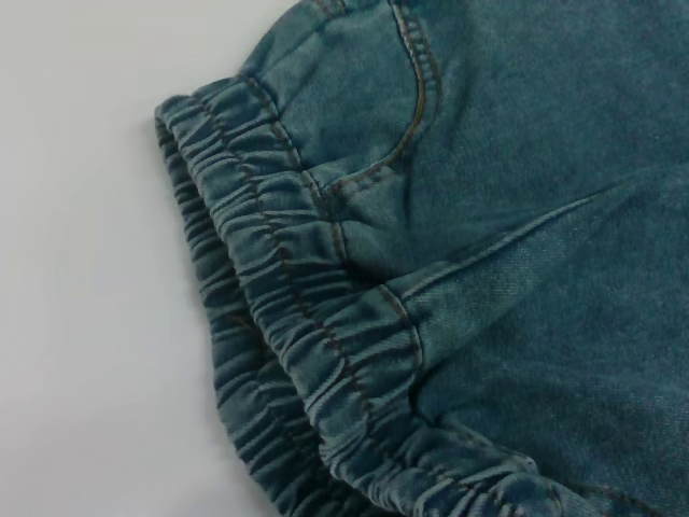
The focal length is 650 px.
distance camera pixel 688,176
approx. 28.9 centimetres
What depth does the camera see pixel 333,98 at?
approx. 29.8 centimetres
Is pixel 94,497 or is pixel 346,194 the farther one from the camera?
pixel 346,194
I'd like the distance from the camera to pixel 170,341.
approx. 25.9 centimetres
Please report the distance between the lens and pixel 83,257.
approx. 27.1 centimetres
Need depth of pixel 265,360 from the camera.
approx. 25.4 centimetres
